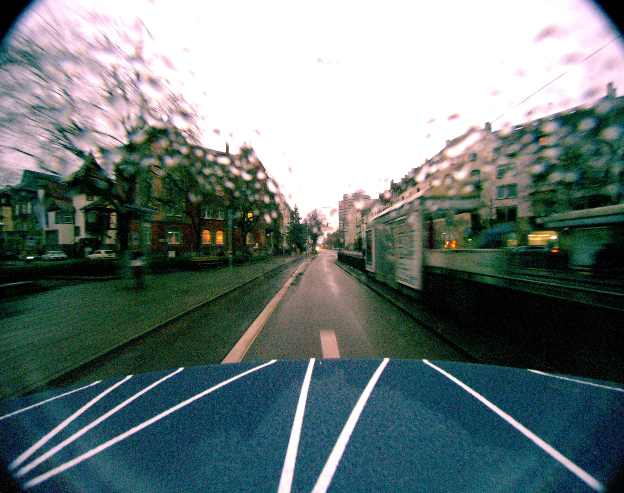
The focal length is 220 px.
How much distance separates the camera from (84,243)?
40053mm

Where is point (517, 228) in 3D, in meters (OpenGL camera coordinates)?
(30.69, 3.07, -32.87)

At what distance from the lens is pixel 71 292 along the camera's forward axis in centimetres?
753

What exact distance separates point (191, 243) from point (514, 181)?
4940 centimetres

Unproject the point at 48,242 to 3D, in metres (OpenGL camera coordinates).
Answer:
(-50.37, 1.19, -41.65)

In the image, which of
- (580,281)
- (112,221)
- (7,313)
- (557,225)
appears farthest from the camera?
(112,221)

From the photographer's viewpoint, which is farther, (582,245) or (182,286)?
(582,245)

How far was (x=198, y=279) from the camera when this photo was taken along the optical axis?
431 inches

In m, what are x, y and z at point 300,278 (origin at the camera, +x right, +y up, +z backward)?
(-0.73, -1.63, -12.03)

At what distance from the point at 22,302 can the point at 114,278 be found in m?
3.78

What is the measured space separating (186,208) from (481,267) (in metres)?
36.2

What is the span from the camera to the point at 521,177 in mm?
32525

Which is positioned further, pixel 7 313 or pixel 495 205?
pixel 495 205

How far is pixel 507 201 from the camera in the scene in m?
33.6

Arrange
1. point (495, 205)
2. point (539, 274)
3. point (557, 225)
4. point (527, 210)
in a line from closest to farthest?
point (557, 225), point (539, 274), point (527, 210), point (495, 205)

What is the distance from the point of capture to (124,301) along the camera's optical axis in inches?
258

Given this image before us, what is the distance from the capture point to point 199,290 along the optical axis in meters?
8.33

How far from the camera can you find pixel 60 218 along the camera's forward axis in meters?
40.3

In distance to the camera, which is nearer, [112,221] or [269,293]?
[269,293]

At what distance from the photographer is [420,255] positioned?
200 inches

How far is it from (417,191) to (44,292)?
52.9m

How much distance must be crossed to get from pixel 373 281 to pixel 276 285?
14.1ft

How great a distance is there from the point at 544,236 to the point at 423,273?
39.7 metres
